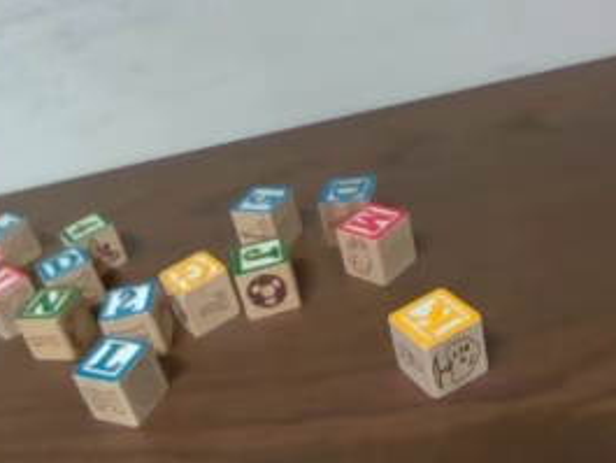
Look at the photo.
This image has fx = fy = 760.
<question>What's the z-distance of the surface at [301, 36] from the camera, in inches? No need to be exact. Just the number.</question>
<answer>23</answer>
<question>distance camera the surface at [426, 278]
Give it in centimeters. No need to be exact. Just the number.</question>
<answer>40</answer>
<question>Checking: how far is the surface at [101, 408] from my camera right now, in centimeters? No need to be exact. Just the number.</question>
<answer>36</answer>
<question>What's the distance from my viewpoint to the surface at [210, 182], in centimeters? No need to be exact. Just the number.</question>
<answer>57</answer>
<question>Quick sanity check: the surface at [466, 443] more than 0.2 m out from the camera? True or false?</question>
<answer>True</answer>
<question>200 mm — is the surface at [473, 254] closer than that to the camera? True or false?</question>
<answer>False</answer>
